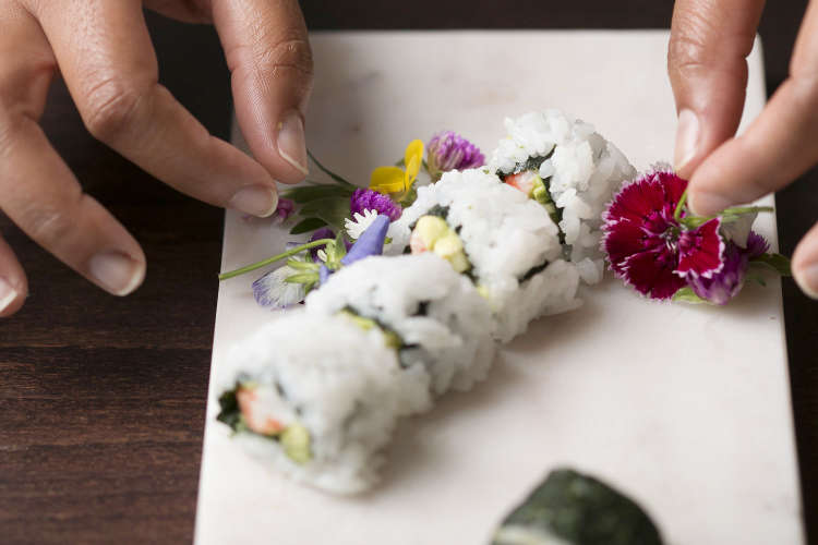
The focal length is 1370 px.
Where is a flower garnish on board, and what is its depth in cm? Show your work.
Position in the image: (681, 243)
Opposite edges: (604, 217), (788, 271)
Size in pixels = sqrt((788 - 604)^2 + (271 - 217)^2) = 192 px
Actual size ≈ 4.4 cm
Distance from the camera = focal length * actual size / size in pixels = 1370 * 4.4 / 192 = 31.4 cm
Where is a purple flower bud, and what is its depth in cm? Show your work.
Position in the image: (730, 271)
Opposite edges: (704, 298), (762, 237)
Size in pixels = sqrt((762 - 704)^2 + (298 - 237)^2) = 84 px
Actual size ≈ 1.9 cm
Distance from the camera = focal length * actual size / size in pixels = 1370 * 1.9 / 84 = 31.0 cm
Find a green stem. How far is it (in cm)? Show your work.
Position in the image: (275, 258)
Opposite edges: (219, 278), (332, 239)
Size in pixels = sqrt((332 - 219)^2 + (278 - 239)^2) = 120 px
Actual size ≈ 2.8 cm
Distance from the camera = focal length * actual size / size in pixels = 1370 * 2.8 / 120 = 32.0 cm
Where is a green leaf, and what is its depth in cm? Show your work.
Position in the image: (316, 192)
Opposite edges: (281, 195), (353, 190)
Size in pixels = sqrt((353 - 281)^2 + (195 - 190)^2) = 72 px
Actual size ≈ 1.8 cm
Distance from the camera = focal length * actual size / size in pixels = 1370 * 1.8 / 72 = 34.2 cm
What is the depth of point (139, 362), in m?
0.330
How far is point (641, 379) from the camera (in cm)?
30.9
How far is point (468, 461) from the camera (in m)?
0.297
